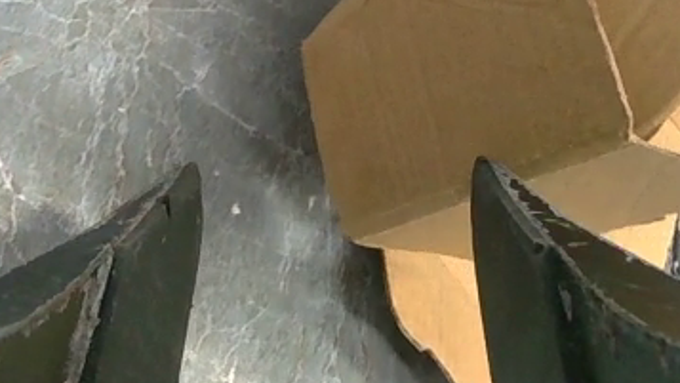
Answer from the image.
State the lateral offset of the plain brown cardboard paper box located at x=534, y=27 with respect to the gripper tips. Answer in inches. Right by 1.5 in.
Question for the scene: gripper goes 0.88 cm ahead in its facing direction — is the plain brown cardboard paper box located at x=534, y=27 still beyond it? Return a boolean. True
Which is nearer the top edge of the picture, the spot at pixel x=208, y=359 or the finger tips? The finger tips.
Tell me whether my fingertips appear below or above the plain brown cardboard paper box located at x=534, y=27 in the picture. Below.
